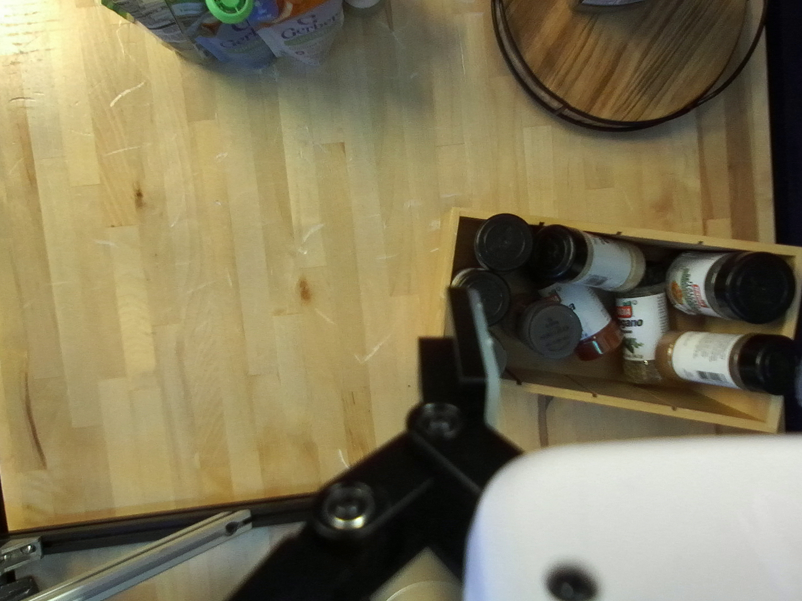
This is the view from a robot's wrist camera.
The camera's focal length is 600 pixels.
In which direction, right or left, would the black-capped jar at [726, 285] travel across the frame if it were taken away from the middle? -> Right
Moving the wooden box at [577, 379] away from the photo's centre by pulling: which side is the puller on, left or right? -> Right
Suppose the picture is shown in a mirror. Does the black-capped jar then appear on the left? -> Yes
Which side should I shove the wooden box at [577, 379] from, left or right, so it slides out of the frame across the more distant side edge? -> Right
